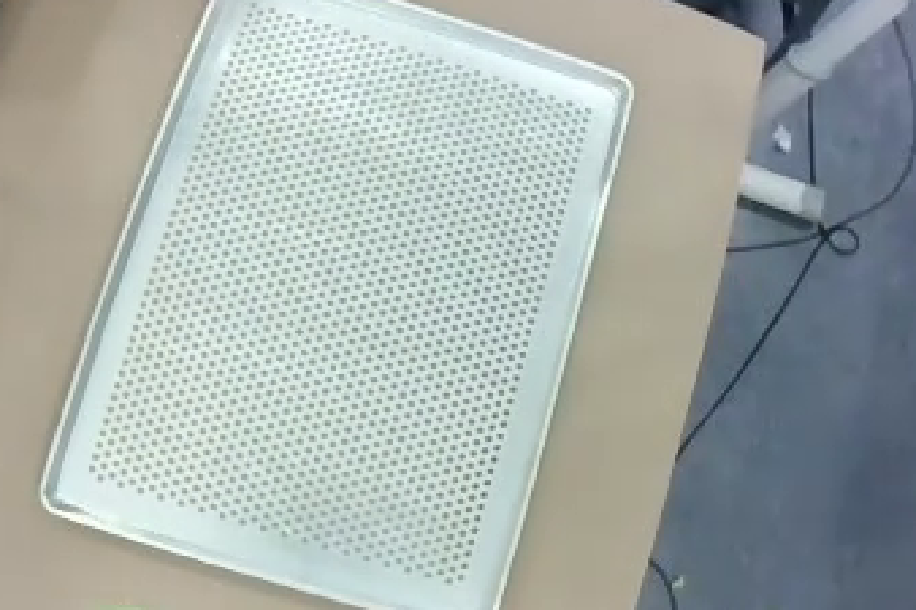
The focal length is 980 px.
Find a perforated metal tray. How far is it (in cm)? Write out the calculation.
Pixel: (313, 394)
Edge pixels: (261, 575), (428, 11)
Apparent size = √((428 - 261)² + (575 - 11)²) = 588 px
Actual size ≈ 40.7 cm
Depth = focal length · actual size / apparent size = 980 · 40.7 / 588 = 67.8 cm
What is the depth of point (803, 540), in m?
1.60
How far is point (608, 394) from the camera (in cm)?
66.3
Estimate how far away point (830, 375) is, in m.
1.64
